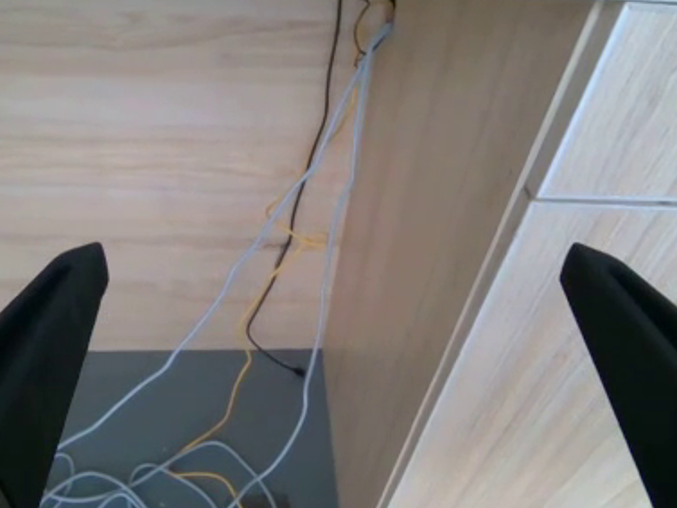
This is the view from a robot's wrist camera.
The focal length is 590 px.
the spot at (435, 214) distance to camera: 609 millimetres
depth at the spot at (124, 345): 1214 millimetres
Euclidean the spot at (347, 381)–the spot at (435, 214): 464 millimetres
